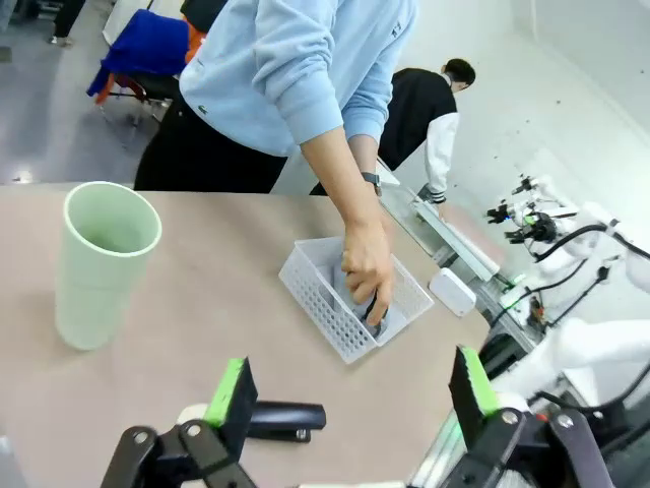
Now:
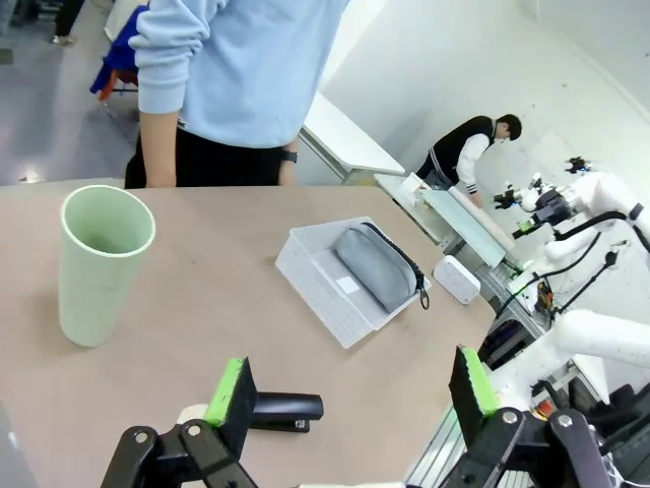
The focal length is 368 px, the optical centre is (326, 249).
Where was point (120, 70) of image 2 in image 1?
[117, 74]
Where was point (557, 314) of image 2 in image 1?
[548, 328]
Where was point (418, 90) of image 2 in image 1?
hidden
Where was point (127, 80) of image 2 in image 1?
[124, 85]
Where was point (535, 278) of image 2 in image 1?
[527, 292]
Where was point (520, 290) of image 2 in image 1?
[512, 304]
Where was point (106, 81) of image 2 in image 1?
[103, 84]
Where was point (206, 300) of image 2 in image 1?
[206, 306]
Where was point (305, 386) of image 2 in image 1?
[306, 397]
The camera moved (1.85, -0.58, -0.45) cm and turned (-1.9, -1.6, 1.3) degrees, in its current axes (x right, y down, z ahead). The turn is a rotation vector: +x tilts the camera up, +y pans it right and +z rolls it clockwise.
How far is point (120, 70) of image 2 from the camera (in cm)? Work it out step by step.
Same point in image 1: (117, 74)
Lens distortion: too large to triangulate
Depth ~ 199.2 cm
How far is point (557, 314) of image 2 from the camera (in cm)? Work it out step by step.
Same point in image 1: (548, 328)
Lens distortion: too large to triangulate
Depth ~ 198.2 cm
